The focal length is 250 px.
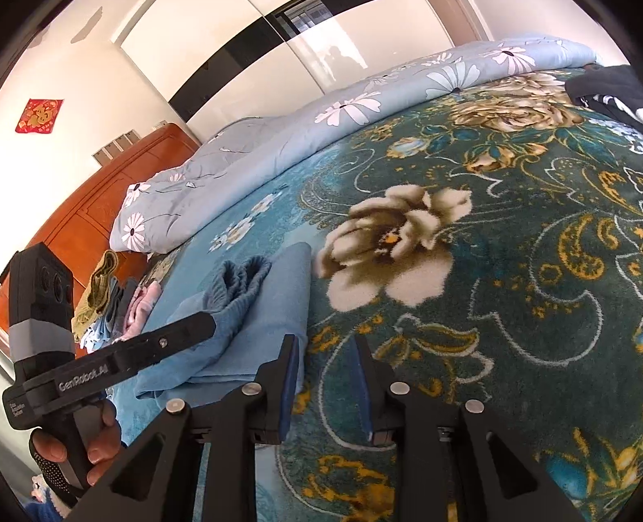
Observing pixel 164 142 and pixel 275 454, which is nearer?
pixel 275 454

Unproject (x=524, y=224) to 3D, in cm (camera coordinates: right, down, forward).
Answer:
(15.1, -3.0, 14.1)

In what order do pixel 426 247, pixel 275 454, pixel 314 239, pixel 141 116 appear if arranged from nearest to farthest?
1. pixel 275 454
2. pixel 426 247
3. pixel 314 239
4. pixel 141 116

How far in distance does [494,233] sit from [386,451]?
0.164 meters

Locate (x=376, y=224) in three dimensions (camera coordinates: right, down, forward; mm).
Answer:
(54, -36, 243)

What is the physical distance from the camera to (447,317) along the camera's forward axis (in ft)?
0.451

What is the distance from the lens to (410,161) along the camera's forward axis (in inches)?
11.60

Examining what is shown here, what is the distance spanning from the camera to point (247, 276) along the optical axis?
0.235 m

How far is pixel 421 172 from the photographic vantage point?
0.859 feet

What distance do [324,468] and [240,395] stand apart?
9.5cm

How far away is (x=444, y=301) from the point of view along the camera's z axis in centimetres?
14.6

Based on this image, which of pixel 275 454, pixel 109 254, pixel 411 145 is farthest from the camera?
pixel 109 254

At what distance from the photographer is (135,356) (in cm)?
11.2

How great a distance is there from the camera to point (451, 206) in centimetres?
20.0

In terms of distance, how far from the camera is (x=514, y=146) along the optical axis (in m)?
0.198

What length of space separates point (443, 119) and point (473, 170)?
0.195 m

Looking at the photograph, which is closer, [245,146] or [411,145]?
[411,145]

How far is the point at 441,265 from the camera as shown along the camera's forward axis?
166 mm

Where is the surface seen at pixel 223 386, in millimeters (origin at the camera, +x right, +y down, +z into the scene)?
(-78, 99, 170)

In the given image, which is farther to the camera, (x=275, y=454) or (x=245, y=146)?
(x=245, y=146)

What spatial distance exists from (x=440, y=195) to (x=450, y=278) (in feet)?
0.337

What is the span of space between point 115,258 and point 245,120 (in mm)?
1329

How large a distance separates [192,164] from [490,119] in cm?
122.6
